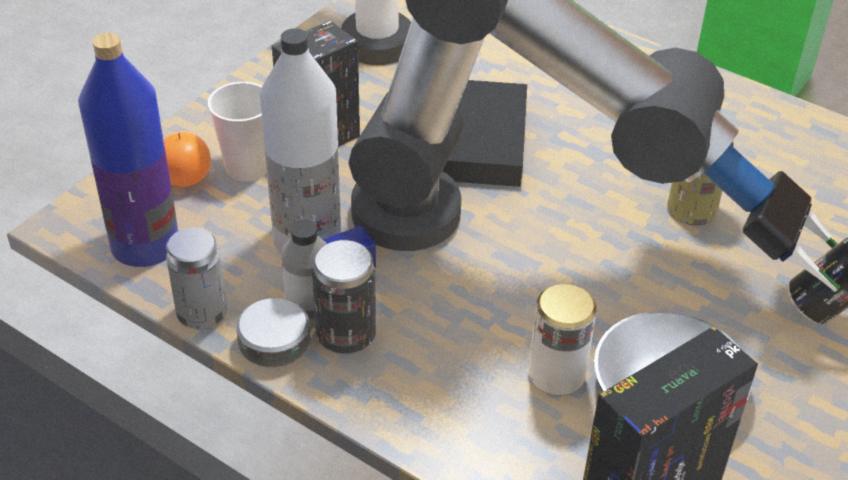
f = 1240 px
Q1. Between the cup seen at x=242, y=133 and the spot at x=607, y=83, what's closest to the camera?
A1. The spot at x=607, y=83.

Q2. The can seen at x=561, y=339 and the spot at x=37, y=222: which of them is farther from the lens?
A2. My answer is the spot at x=37, y=222.

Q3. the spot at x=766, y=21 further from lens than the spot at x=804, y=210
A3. Yes.

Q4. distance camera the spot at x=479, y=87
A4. Its depth is about 1.77 m.

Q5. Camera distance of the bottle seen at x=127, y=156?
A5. It's about 1.43 m away.

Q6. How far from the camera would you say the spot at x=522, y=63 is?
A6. That's 1.88 m.

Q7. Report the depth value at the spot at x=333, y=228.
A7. I'd say 1.55 m.

